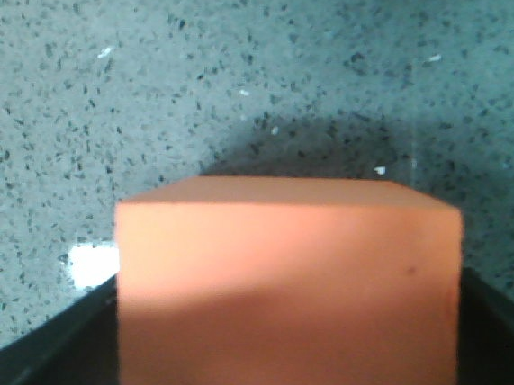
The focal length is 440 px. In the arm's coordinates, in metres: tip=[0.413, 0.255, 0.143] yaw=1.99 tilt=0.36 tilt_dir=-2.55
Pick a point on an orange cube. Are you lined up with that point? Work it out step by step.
Orange cube: at (288, 265)
Going straight down, the gripper lands at: (296, 295)
Error right in the image ~ 0.002 m
Error up in the image ~ 0.016 m
Image right, in the arm's axes = (cos(yaw), sin(yaw)) = (cos(1.99), sin(1.99)) = (-0.407, 0.913)
Image up, in the arm's axes = (-sin(yaw), cos(yaw)) = (-0.913, -0.407)
Move = error right * image right + error up * image up = 0.002 * (-0.407, 0.913) + 0.016 * (-0.913, -0.407) = (-0.015, -0.005) m
Goal = tip + move = (0.413, 0.255) + (-0.015, -0.005) = (0.398, 0.250) m
Distance to move = sqrt((-0.015)**2 + (-0.005)**2) = 0.016 m
Lined up (within 0.02 m)? 0.016 < 0.02, so yes
